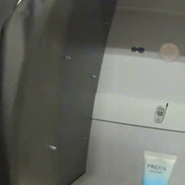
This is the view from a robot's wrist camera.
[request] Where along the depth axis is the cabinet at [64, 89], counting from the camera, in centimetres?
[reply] 33.6 cm.
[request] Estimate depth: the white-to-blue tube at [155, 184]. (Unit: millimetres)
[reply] 250 mm.
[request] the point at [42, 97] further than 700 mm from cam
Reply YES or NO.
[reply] NO.
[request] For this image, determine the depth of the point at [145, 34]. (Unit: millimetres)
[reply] 509 mm.
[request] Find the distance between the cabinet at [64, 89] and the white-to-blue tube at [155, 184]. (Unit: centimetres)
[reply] 22.0 cm.
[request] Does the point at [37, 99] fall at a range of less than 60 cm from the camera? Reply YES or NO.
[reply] YES.
